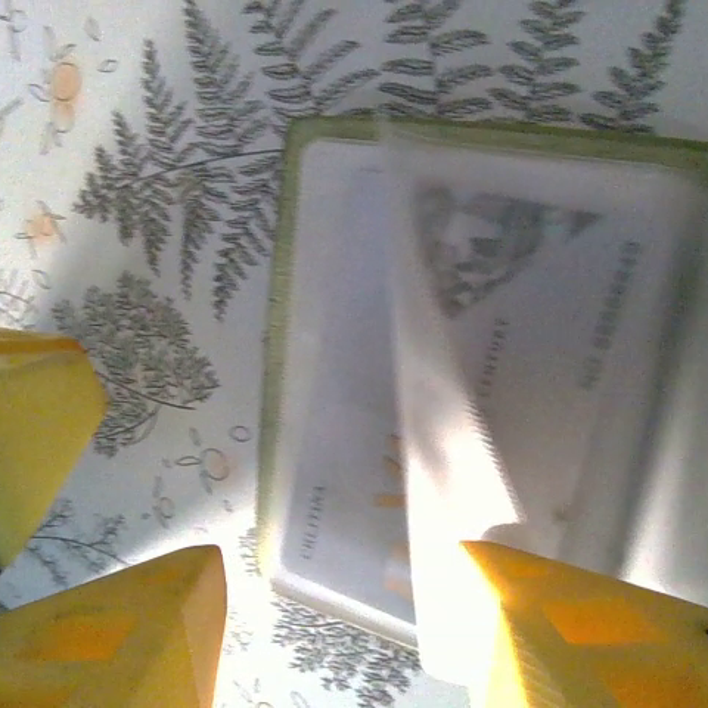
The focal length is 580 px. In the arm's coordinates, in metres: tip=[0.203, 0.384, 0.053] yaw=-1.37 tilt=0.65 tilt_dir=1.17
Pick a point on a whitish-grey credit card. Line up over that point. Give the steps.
Whitish-grey credit card: pixel (536, 279)
Where the gripper would land: (399, 527)
Gap right in the image ≈ 0.025 m
Gap up in the image ≈ 0.047 m
Image right, in the arm's axes = (cos(yaw), sin(yaw)) = (cos(-1.37), sin(-1.37)) = (0.199, -0.980)
Image up, in the arm's axes = (-sin(yaw), cos(yaw)) = (0.980, 0.199)
Move = gap right × image right + gap up × image up = 0.025 × (0.199, -0.980) + 0.047 × (0.980, 0.199) = (0.051, -0.015) m
New position = tip + move = (0.203, 0.384) + (0.051, -0.015) = (0.254, 0.369) m
Distance to move = √(0.051² + (-0.015)²) = 0.053 m
Lined up already (within 0.02 m)? 0.053 ≥ 0.02, so no
